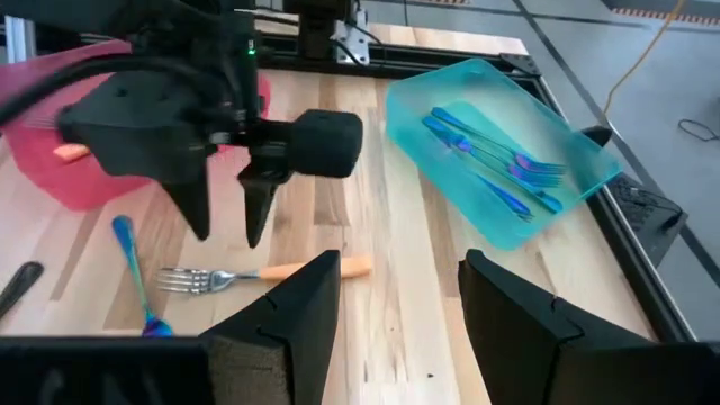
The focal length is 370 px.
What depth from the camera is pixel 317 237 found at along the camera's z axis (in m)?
0.40

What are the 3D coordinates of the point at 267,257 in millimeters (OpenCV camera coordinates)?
(-99, 54, 376)

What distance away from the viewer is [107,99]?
17.1 centimetres

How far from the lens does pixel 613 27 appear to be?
124.70 inches

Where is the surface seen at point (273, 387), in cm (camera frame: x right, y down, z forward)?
(-1.4, 2.8, 5.6)

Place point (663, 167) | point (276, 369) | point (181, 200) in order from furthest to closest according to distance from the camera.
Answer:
1. point (663, 167)
2. point (181, 200)
3. point (276, 369)

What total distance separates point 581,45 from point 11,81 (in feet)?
11.29

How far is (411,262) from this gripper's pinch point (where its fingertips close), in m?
0.29

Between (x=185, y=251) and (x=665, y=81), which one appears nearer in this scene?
(x=185, y=251)

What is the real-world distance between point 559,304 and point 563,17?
154.00 inches

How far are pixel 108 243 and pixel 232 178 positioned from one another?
141 mm

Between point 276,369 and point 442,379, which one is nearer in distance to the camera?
point 276,369

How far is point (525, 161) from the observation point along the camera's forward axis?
1.681 feet

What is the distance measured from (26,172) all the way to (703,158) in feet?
9.93

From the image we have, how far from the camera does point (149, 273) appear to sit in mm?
348

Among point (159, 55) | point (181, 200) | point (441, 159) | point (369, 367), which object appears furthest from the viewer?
point (441, 159)

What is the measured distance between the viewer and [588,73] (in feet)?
8.58

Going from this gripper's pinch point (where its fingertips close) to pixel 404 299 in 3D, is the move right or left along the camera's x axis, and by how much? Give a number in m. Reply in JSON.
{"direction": "right", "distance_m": 0.030}

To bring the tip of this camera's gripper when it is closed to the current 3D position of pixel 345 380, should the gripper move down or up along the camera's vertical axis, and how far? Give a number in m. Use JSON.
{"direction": "down", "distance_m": 0.134}

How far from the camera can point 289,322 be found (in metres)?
0.07

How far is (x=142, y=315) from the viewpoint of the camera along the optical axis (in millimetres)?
323

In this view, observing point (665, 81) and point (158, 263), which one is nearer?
point (158, 263)

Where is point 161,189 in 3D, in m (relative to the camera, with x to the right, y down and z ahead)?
(-0.227, -0.017, 0.408)

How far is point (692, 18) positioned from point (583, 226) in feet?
15.42

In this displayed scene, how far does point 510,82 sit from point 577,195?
18.4 cm

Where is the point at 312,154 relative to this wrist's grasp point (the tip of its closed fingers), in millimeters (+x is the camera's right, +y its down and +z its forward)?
(-40, -47, 100)

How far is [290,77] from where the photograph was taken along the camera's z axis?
22.36 inches
